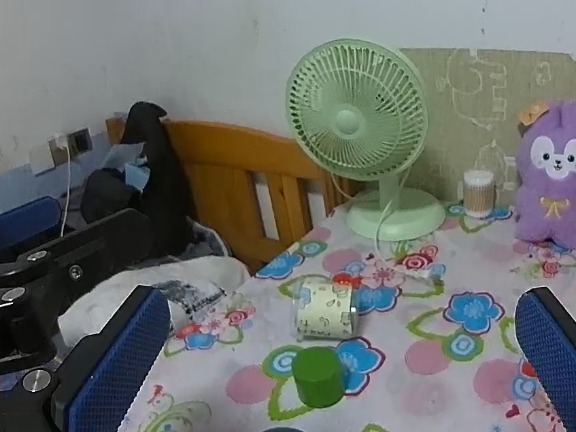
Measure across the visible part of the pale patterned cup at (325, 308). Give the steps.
Real span ≈ 6.8 cm
Endpoints: (296, 308), (356, 308)
Span in the image = 356 - 296 = 60 px
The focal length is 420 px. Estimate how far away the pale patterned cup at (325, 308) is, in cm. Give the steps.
Depth = focal length × real span / span in the image = 420 × 6.8 / 60 = 47.6 cm
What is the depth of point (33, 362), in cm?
7.5
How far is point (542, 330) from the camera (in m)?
0.094
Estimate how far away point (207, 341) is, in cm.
48.7
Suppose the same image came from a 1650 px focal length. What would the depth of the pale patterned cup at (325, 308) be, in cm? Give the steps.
Depth = focal length × real span / span in the image = 1650 × 6.8 / 60 = 187.0 cm
